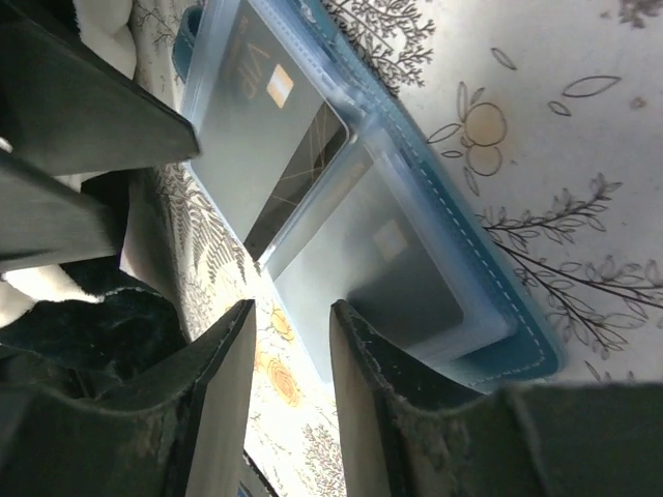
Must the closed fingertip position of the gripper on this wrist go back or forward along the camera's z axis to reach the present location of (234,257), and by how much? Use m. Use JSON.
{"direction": "forward", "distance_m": 0.081}

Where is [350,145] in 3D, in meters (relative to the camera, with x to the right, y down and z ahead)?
(0.005, -0.028, 0.124)

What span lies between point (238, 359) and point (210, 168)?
104 mm

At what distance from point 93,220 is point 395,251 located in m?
0.077

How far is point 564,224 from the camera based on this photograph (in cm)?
9.7

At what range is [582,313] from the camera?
10.0 cm

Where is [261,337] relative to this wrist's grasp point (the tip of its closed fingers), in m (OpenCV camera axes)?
(-0.024, 0.027, 0.086)

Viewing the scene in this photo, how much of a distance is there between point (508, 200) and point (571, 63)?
0.099 feet

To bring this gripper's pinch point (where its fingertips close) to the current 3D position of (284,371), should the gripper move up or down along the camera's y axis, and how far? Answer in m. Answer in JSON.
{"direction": "down", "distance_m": 0.042}

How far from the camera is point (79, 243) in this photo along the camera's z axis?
0.099 metres

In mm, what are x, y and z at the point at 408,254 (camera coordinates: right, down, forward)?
(20, 2, 123)

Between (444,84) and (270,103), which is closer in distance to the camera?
(444,84)

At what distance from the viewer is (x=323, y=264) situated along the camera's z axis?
0.153m

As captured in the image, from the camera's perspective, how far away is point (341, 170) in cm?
13.0

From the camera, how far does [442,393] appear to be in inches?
2.90

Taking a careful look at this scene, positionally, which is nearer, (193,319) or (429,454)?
(429,454)

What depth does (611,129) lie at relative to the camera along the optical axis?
86 mm

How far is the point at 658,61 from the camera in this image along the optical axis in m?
0.078

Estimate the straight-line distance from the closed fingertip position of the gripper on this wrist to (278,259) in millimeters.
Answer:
30

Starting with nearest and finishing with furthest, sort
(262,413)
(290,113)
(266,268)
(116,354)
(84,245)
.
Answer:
(84,245)
(290,113)
(266,268)
(262,413)
(116,354)

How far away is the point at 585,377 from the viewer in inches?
4.09

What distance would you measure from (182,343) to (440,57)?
0.957ft

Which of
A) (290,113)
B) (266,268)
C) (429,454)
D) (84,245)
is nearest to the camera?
(429,454)

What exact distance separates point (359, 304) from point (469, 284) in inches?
1.67

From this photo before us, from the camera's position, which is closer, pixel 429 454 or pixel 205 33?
pixel 429 454

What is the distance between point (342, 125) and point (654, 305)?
8.1cm

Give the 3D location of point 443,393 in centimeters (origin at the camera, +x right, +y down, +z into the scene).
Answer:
(1.8, 2.4, 7.4)
